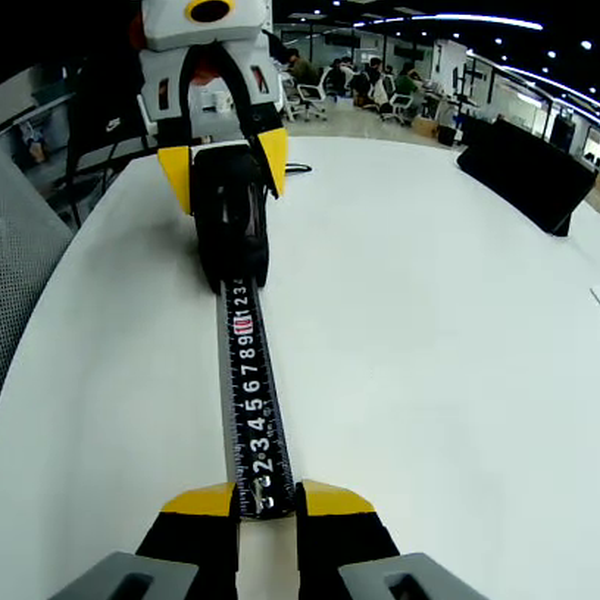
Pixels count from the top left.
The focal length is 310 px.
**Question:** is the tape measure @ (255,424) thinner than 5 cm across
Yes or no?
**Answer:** Yes.

